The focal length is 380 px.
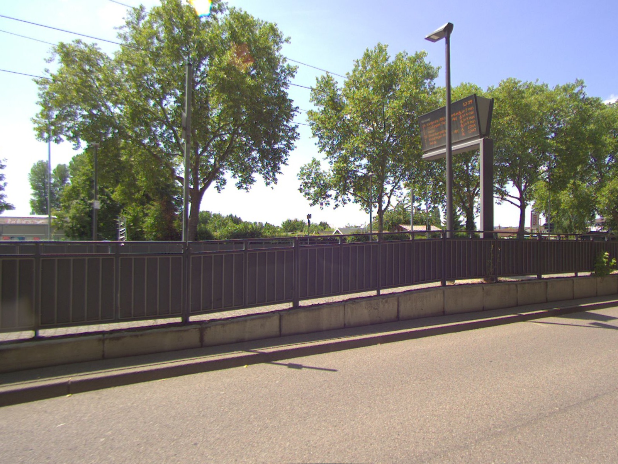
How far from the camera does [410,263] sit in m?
6.23

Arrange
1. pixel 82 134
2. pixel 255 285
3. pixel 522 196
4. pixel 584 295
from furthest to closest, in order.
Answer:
pixel 522 196 → pixel 82 134 → pixel 584 295 → pixel 255 285

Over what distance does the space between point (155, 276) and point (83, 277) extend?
2.30ft

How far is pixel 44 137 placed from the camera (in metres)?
25.0

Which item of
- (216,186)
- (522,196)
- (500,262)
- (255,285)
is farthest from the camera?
(522,196)

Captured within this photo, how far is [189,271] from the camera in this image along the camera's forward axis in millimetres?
4648

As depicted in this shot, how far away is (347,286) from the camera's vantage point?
5.68 m

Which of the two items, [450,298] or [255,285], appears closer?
[255,285]

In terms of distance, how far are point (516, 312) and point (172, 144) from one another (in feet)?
88.9

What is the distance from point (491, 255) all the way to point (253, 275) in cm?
468

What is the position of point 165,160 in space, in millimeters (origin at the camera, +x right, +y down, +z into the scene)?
(-10081, -4815, 27480)

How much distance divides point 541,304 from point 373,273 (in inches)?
142

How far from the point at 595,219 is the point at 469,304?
76.8 meters

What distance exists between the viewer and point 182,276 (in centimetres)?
457

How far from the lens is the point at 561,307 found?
7.06m

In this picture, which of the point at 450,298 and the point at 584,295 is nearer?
the point at 450,298

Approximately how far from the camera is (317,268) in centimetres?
539

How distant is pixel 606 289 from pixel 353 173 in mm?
26327

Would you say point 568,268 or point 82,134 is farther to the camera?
point 82,134

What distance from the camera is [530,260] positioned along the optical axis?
7.69 metres

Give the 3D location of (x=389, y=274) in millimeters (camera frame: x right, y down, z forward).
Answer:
(1283, 656, 6009)

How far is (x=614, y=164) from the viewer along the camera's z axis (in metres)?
51.4

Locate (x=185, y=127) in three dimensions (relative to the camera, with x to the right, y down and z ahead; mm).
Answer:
(-1508, -1237, 4770)
